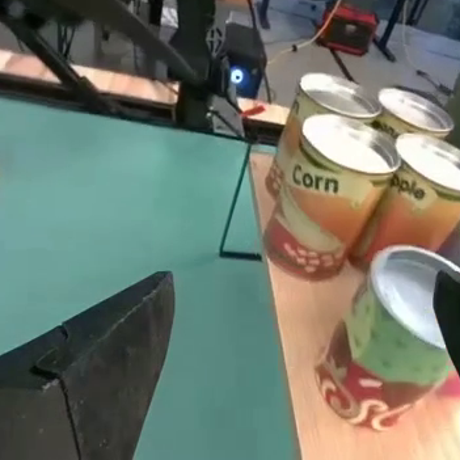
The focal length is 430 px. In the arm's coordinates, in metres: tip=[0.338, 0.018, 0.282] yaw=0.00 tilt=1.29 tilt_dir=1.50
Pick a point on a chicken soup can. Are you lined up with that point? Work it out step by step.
Chicken soup can: pixel (413, 114)
Spot straight below the gripper: below the image
Error right in the image ~ 0.111 m
Error up in the image ~ 0.250 m
Image right, in the arm's axes = (cos(yaw), sin(yaw)) = (cos(0.00), sin(0.00)) = (1.000, 0.000)
Image up, in the arm's axes = (-sin(yaw), cos(yaw)) = (0.000, 1.000)
Move = error right * image right + error up * image up = 0.111 * (1.000, 0.000) + 0.250 * (0.000, 1.000) = (0.111, 0.250) m
New position = tip + move = (0.338, 0.018) + (0.111, 0.250) = (0.449, 0.268) m
Length of the move = sqrt(0.111**2 + 0.250**2) = 0.274 m
Lined up (within 0.02 m)? 0.274 >= 0.02, so no
